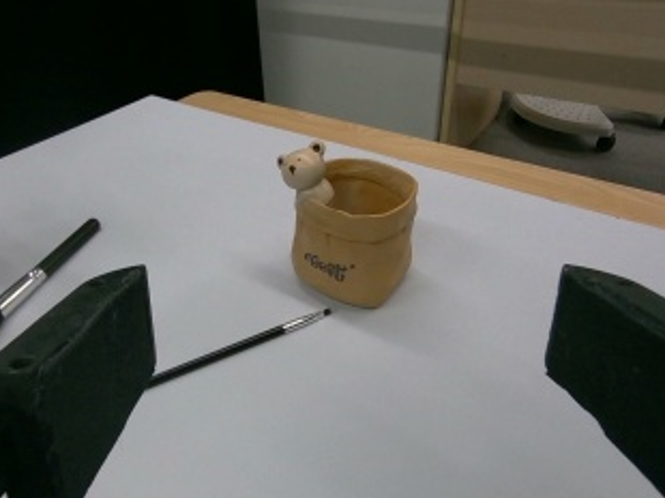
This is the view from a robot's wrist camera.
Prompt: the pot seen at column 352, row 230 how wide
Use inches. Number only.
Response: 2.9

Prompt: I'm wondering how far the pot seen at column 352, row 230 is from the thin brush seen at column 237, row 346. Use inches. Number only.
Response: 4.0

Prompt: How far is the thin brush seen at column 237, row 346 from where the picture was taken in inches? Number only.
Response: 11.6

